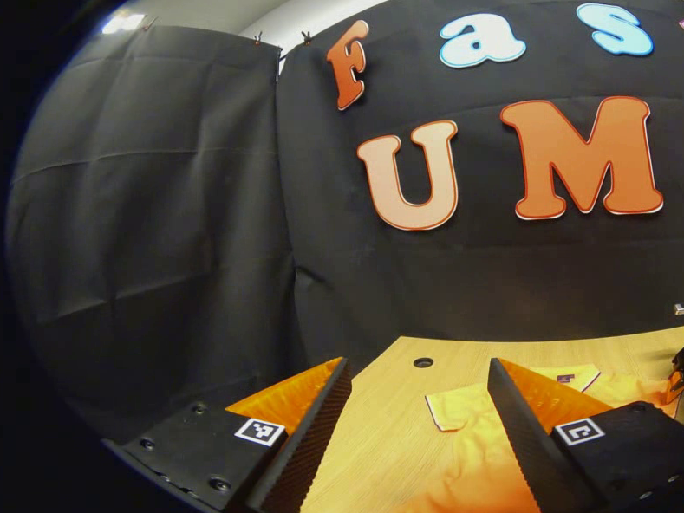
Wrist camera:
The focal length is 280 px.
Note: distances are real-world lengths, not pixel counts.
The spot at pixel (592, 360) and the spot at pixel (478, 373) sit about 282 mm from each other.
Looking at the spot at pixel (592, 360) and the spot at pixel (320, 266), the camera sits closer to the spot at pixel (592, 360).
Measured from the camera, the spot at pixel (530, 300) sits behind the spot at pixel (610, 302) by 167 mm.
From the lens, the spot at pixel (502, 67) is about 443 mm away.
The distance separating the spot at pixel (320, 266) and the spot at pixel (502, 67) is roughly 867 mm.
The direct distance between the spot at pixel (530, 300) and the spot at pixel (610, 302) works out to 217 mm.
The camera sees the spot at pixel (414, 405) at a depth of 489 mm.
